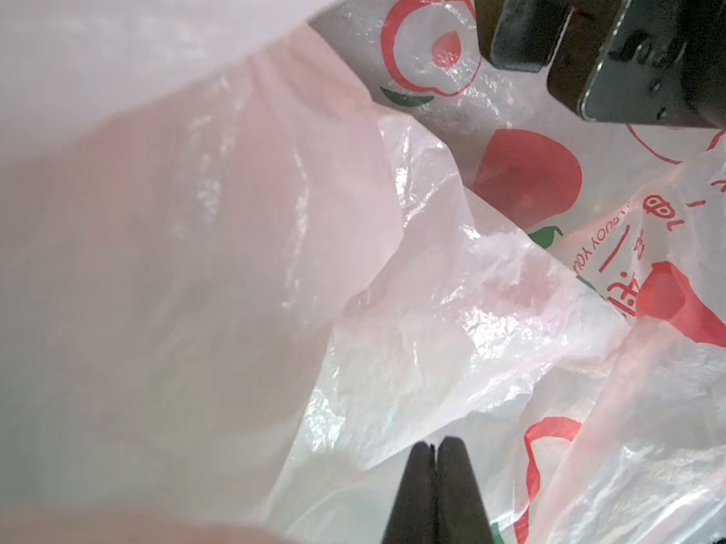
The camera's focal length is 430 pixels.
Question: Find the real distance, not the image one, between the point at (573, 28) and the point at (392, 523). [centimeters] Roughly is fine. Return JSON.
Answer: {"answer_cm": 10}

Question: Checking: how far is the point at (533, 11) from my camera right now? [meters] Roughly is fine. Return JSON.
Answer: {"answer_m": 0.09}

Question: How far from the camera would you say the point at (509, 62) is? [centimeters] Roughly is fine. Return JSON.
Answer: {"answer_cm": 10}

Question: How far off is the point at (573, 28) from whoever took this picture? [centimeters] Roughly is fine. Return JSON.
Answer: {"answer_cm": 9}

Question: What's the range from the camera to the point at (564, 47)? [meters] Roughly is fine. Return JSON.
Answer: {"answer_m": 0.09}

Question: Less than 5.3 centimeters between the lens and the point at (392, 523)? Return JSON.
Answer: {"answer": false}

